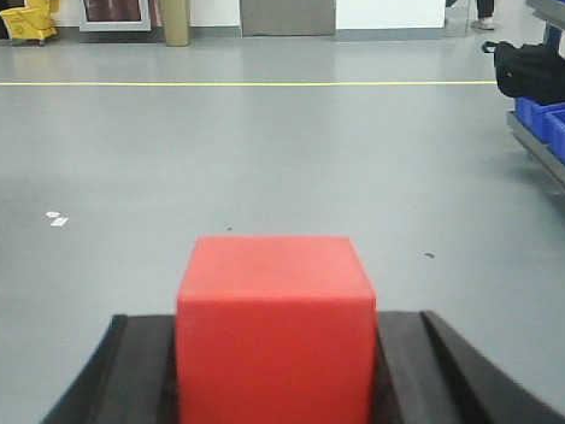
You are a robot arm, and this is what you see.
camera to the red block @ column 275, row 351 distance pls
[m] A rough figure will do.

0.1 m.

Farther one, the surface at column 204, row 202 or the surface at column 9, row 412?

The surface at column 204, row 202.

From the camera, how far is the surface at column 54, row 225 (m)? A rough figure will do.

2.2 m.

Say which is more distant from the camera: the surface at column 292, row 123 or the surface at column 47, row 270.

The surface at column 292, row 123.

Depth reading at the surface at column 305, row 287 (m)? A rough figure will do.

0.1 m.

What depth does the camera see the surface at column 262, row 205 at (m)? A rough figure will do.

2.3 m.

